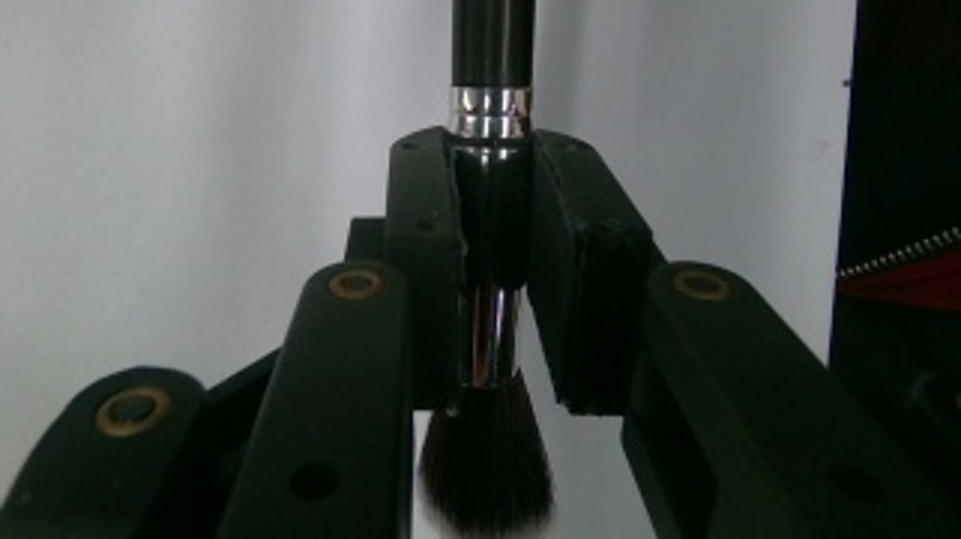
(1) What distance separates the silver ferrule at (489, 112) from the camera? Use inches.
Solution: It's roughly 3.3 inches from the lens.
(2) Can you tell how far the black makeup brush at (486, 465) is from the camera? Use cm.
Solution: 9.2 centimeters, roughly.
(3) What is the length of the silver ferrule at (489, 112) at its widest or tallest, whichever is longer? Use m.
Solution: 0.010 meters or so.
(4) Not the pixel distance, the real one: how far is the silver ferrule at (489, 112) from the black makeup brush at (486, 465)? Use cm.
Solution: About 5.0 centimeters.
